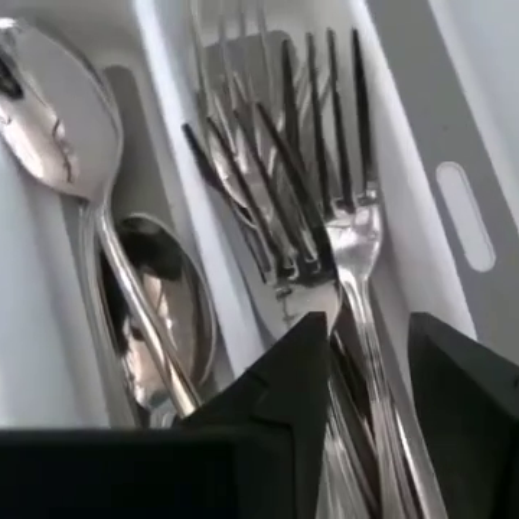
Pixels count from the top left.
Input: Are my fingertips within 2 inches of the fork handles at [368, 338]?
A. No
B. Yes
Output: B. Yes
